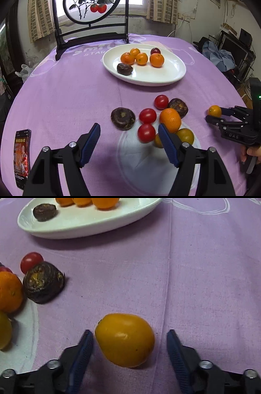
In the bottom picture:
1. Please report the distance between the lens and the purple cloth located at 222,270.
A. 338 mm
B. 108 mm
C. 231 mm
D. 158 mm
D.
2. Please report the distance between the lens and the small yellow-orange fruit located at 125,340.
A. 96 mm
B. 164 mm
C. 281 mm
A.
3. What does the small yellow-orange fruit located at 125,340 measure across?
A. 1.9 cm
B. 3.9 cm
B.
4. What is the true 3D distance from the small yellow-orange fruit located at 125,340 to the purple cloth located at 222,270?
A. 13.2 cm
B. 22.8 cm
A.
